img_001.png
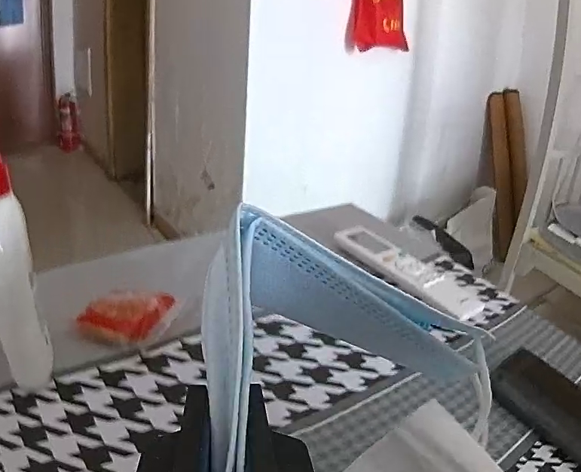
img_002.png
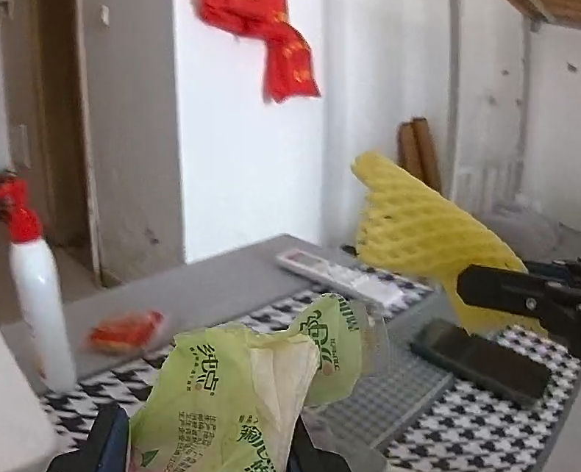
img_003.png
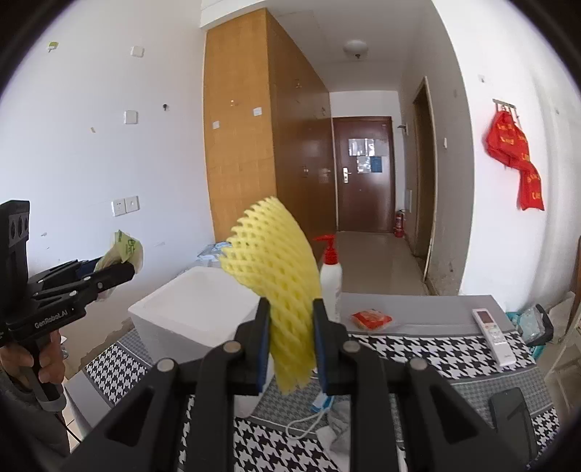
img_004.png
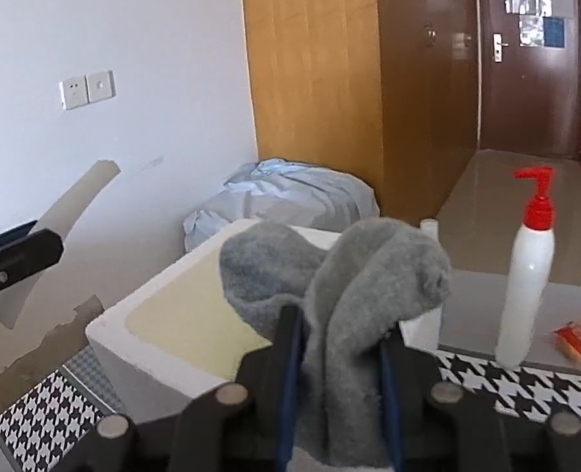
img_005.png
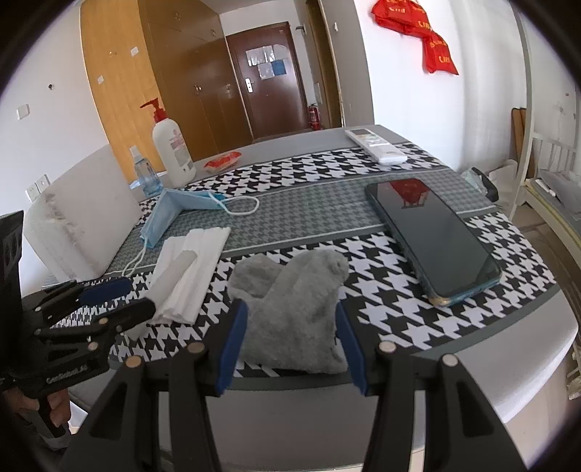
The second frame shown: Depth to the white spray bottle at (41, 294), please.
0.33 m.
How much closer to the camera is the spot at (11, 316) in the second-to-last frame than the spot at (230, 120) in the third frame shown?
1.22 m.
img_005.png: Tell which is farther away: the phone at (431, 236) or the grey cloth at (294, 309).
The phone.
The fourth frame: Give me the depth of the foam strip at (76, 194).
0.19 m.
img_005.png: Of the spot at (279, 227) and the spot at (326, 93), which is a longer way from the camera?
The spot at (326, 93).
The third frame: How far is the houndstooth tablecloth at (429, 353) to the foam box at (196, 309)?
0.45 m.
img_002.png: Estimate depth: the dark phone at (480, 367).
0.43 m.
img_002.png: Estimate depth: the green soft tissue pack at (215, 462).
0.09 m.
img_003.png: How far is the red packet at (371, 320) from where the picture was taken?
0.42 m.
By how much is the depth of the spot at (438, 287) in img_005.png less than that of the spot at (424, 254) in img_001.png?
0.44 m.
